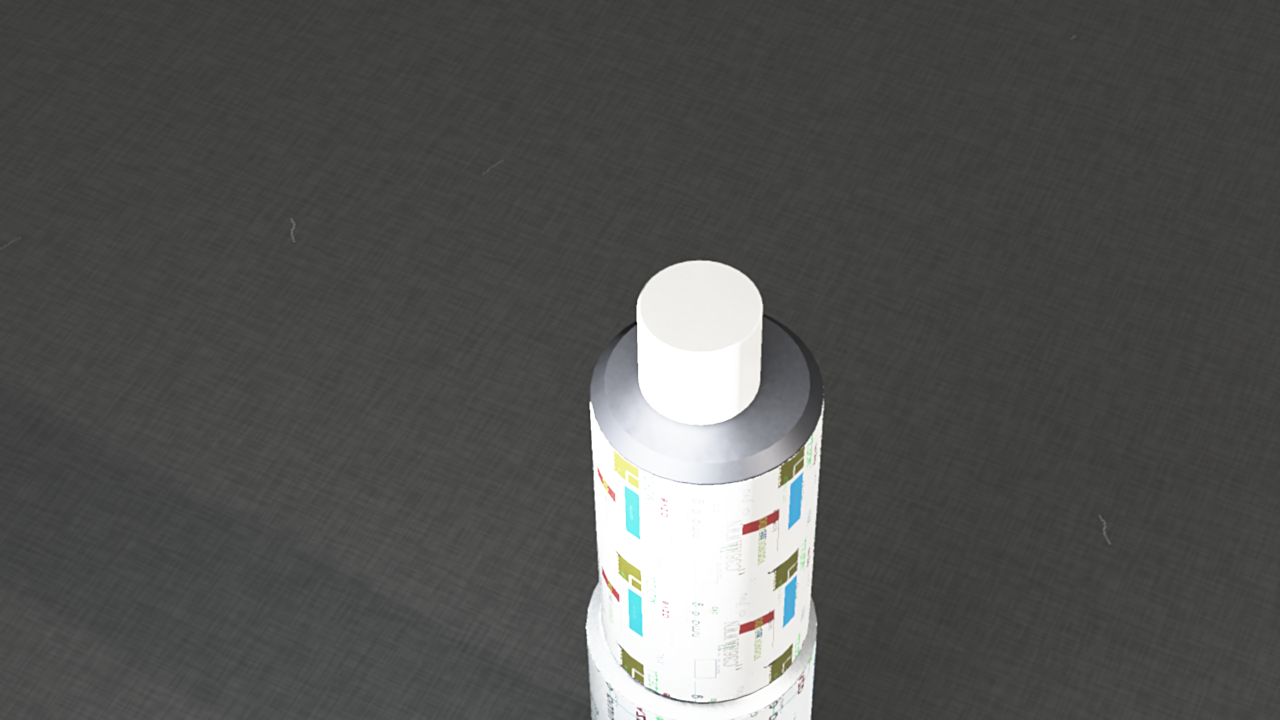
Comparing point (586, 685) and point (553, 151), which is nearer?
point (586, 685)

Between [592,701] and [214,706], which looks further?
[214,706]

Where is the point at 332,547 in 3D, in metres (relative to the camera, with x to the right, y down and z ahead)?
(-0.129, 0.078, 1.024)

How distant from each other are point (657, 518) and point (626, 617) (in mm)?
63

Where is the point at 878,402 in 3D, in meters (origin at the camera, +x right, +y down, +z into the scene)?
(0.104, 0.019, 1.069)

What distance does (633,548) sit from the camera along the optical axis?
2.325 feet

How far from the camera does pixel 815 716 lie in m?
0.969

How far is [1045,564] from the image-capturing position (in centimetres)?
101.3

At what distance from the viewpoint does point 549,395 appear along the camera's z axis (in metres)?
1.074

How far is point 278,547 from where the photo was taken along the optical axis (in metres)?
1.024

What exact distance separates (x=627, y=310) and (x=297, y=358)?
14.9 centimetres

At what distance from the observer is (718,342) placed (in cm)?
65.8

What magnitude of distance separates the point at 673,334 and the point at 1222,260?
0.527 metres

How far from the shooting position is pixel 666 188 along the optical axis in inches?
45.37

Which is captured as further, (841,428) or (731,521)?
(841,428)

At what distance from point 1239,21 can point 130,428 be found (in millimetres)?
577

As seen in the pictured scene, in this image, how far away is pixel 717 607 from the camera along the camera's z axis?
2.356 feet

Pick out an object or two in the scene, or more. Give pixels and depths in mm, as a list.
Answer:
- can [707,525]: 686 mm
